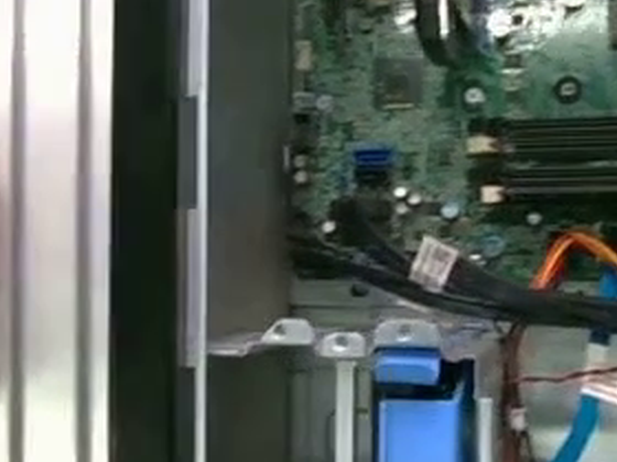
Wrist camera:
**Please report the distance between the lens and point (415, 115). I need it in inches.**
approx. 15.2 inches

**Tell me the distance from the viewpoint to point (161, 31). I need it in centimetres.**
approx. 24.7 centimetres

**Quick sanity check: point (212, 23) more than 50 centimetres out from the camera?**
no

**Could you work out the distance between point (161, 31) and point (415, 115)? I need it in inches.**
approx. 6.4 inches

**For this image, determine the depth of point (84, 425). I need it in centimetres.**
approx. 44.4 centimetres

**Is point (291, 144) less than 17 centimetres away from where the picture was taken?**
no

